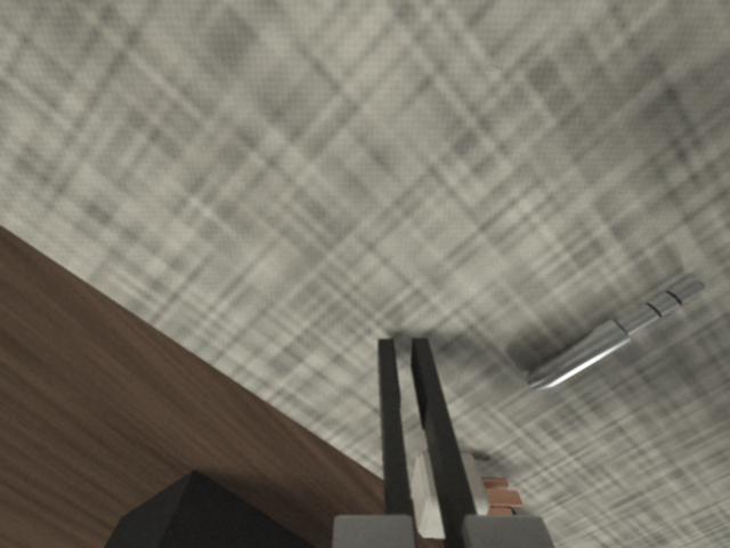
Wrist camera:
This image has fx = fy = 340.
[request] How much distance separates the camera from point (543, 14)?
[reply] 3.6 in
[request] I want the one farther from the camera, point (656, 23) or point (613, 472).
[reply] point (613, 472)
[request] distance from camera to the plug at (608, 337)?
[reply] 5.0 in
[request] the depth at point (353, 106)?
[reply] 4.0 in
